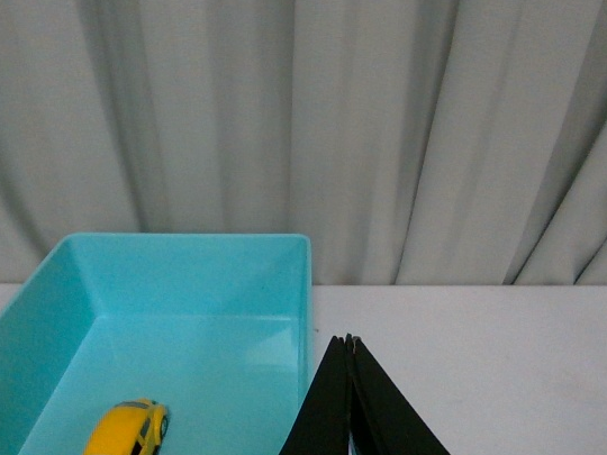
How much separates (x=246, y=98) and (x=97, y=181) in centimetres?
16.9

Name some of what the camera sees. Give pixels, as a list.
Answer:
- turquoise bin (195,261)

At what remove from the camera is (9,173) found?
0.45 metres

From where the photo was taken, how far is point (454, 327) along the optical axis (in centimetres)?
48.1

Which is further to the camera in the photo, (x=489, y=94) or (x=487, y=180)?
(x=487, y=180)

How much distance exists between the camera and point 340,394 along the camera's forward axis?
77mm

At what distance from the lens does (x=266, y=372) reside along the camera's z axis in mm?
416

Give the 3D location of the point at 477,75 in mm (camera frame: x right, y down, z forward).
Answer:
(148, -129, 387)

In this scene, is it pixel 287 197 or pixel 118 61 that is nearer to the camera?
pixel 118 61

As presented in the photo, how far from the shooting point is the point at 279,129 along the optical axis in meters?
0.43

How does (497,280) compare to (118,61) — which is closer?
(118,61)

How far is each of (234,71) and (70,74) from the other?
13.9 cm

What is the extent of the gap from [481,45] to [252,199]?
254mm

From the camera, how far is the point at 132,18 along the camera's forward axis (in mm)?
377

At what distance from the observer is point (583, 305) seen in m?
0.52

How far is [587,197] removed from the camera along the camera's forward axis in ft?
1.52

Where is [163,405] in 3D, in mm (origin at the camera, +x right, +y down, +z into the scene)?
(-121, 153, 378)

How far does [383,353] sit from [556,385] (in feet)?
0.54
